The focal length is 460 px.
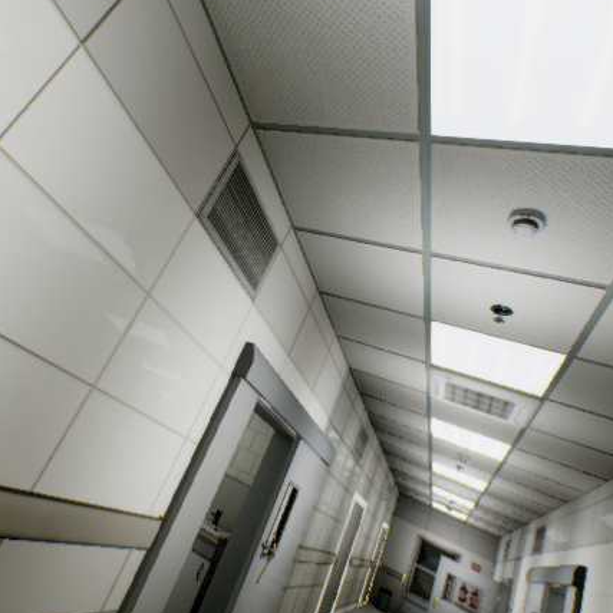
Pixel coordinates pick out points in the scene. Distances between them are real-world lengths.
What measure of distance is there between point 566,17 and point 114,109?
165cm

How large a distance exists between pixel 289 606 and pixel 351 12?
6867mm

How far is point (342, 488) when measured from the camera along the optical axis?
7637mm

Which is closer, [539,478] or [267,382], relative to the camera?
[267,382]

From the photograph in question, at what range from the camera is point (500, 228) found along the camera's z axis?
8.74 feet

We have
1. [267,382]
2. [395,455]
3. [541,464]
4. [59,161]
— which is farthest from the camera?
[395,455]

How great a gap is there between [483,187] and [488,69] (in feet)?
2.25

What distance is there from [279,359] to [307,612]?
560 cm

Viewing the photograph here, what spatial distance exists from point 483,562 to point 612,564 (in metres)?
11.5

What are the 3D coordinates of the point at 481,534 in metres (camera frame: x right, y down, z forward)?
(5.26, 6.96, 15.53)

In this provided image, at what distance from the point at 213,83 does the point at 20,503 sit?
208cm

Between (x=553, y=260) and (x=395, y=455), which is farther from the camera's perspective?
(x=395, y=455)

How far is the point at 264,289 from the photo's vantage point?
11.0 ft

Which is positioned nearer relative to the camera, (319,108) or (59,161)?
(59,161)

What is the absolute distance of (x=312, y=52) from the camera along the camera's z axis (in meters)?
2.03

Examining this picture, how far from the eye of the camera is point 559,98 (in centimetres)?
186

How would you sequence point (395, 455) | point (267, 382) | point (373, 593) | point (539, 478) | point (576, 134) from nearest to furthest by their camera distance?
point (576, 134) → point (267, 382) → point (539, 478) → point (395, 455) → point (373, 593)

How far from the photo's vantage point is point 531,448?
5.99 meters

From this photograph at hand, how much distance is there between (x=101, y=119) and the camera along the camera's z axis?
5.48 feet

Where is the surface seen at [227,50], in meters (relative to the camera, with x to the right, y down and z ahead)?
(-0.40, -1.28, 2.18)

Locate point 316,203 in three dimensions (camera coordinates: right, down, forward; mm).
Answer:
(52, -705, 3076)

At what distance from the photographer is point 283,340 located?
12.9 ft

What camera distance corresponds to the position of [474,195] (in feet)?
8.21
